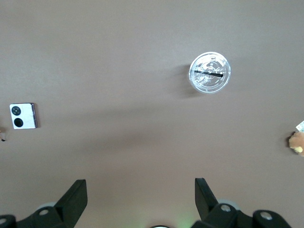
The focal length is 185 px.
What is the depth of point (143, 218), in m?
0.678
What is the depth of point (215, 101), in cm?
58.4
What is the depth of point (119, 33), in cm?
55.9
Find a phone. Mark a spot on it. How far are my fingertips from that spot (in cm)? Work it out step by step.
Where the fingertips would meet: pixel (141, 181), depth ≈ 16.4 cm
Phone: pixel (23, 116), depth ≈ 60.7 cm
Forward = object depth - fingertip depth = 60.7 - 16.4 = 44.3 cm
Right of the fingertips ≈ -42.2 cm
Down from the fingertips ≈ -5.4 cm
Straight-line distance = sqrt(forward^2 + right^2 + down^2) = sqrt(44.3^2 + (-42.2)^2 + (-5.4)^2) = 61.4 cm
